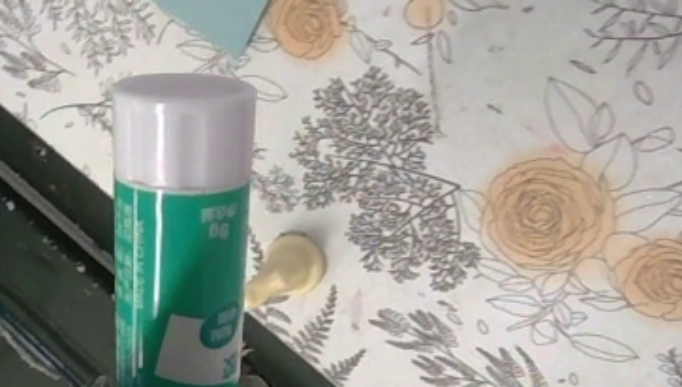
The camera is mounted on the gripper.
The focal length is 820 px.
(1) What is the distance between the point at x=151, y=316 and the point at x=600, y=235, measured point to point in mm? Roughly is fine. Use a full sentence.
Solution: The actual distance between the point at x=151, y=316 and the point at x=600, y=235 is close to 202 mm.
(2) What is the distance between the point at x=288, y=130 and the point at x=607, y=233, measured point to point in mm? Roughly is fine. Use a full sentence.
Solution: The actual distance between the point at x=288, y=130 and the point at x=607, y=233 is close to 116 mm.
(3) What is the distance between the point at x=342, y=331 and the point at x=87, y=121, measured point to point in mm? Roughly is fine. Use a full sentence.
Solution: The actual distance between the point at x=342, y=331 and the point at x=87, y=121 is close to 144 mm.
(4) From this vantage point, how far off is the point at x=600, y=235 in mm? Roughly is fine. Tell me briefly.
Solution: The point at x=600, y=235 is at a depth of 282 mm.
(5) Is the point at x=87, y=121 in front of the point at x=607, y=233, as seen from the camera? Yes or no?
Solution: No.
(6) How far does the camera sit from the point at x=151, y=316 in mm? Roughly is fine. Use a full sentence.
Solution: Measured from the camera, the point at x=151, y=316 is 111 mm away.
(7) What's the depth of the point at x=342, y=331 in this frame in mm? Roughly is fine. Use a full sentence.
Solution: The distance between the lens and the point at x=342, y=331 is 327 mm.
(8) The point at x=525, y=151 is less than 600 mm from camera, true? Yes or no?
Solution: Yes.
